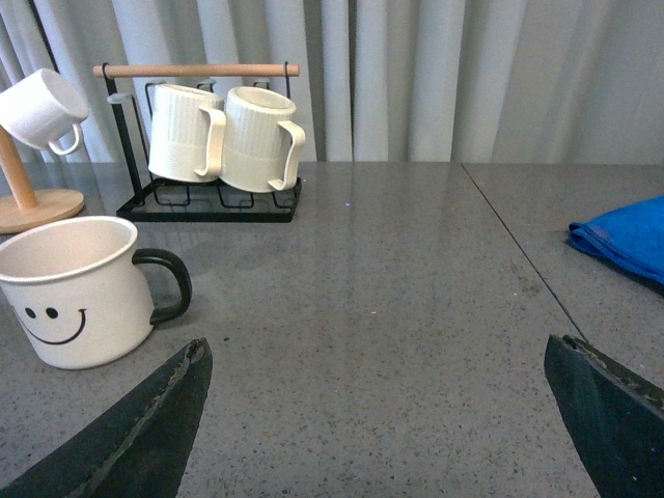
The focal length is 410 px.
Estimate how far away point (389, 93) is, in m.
0.692
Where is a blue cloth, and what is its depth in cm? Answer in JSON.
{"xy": [624, 239], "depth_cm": 42.5}
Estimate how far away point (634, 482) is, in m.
0.074
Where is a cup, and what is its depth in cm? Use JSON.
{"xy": [79, 291], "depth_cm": 26.8}
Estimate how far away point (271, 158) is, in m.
0.457
